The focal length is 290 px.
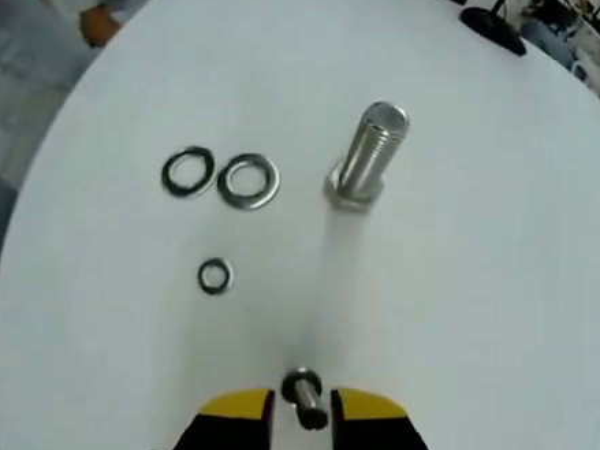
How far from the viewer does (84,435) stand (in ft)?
0.334

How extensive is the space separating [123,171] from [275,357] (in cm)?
14.9

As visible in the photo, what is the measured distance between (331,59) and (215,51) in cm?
9.7

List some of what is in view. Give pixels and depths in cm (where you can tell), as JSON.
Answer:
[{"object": "small bolt", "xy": [304, 395]}, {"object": "large bolt", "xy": [365, 155], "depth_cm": 12.1}]

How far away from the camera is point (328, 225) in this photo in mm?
157

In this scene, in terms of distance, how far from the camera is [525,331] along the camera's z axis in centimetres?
14.1

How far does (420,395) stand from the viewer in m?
0.126

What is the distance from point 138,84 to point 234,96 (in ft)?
0.298

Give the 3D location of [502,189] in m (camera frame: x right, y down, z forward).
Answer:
(0.150, -0.032, 0.177)

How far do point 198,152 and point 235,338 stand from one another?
0.112 meters

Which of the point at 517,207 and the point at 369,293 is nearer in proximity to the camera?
the point at 369,293

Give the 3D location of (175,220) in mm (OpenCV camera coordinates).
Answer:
(-70, -4, 153)

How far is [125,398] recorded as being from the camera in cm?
11.5

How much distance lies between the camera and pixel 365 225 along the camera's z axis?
0.518ft

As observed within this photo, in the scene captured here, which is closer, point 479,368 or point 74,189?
point 479,368

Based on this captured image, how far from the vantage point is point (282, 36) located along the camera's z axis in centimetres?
21.9

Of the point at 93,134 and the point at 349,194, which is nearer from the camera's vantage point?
the point at 349,194

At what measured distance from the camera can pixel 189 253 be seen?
0.481ft
